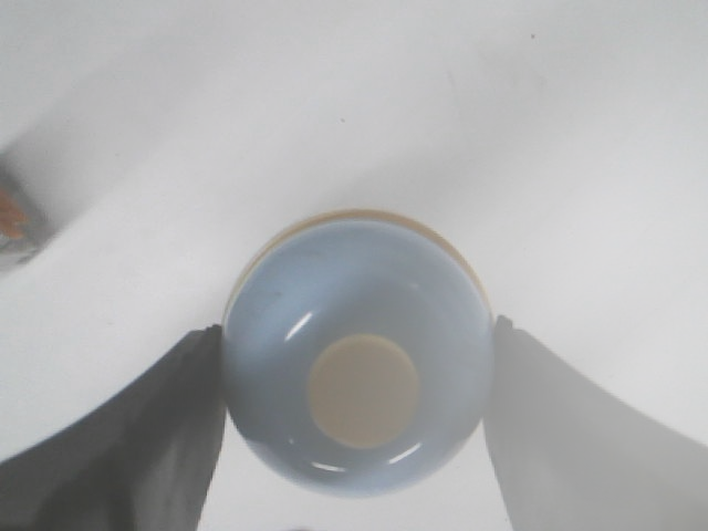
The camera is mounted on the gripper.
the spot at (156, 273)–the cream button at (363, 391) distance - 133 mm
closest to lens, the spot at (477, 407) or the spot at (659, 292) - The spot at (477, 407)
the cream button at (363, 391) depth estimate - 93 mm
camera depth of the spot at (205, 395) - 104 mm
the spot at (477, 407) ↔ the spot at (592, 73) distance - 159 mm
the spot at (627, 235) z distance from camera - 208 mm
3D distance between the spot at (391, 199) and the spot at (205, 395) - 119 mm
